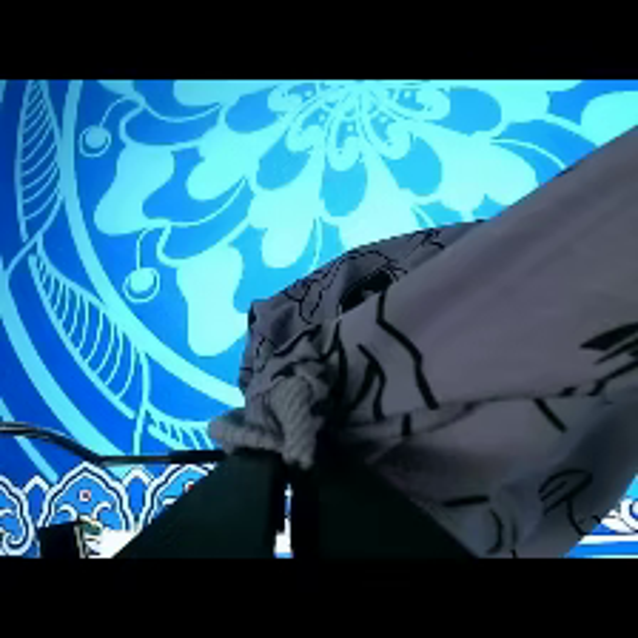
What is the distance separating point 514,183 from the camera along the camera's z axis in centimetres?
51.1

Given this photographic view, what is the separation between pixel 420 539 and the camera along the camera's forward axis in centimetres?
12.9

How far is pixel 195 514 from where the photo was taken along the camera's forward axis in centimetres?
13.6

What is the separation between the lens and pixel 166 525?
0.133m

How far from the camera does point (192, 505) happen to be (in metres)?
0.141

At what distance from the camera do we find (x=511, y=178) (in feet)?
1.681

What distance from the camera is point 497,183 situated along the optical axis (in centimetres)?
51.5
